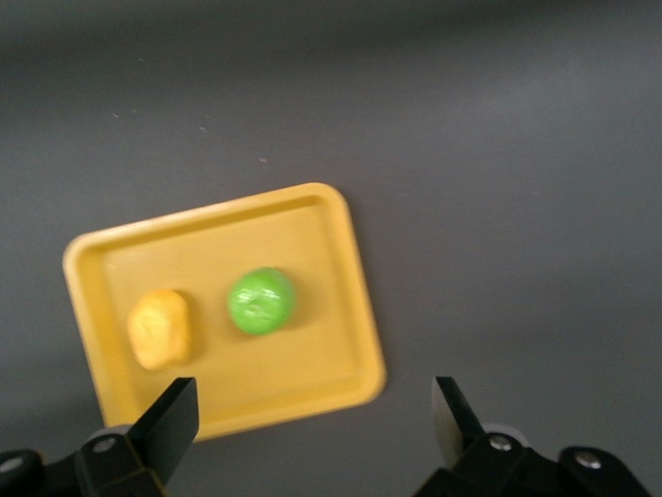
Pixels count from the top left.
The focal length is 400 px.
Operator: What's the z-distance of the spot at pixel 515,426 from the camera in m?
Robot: ~0.506 metres
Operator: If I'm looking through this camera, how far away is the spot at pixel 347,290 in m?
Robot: ~0.481 metres
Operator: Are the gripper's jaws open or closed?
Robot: Open
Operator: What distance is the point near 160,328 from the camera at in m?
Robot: ~0.438 metres
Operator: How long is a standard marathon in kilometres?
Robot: About 42.2 kilometres
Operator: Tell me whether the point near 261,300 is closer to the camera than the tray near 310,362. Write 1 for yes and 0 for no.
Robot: 1
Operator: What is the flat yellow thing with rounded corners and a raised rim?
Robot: It is a shallow rectangular tray.
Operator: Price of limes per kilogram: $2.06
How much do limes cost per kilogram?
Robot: $2.06 per kilogram
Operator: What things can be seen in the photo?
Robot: A yellow tray, a round green object, a yellow-orange lump and gripper jaws
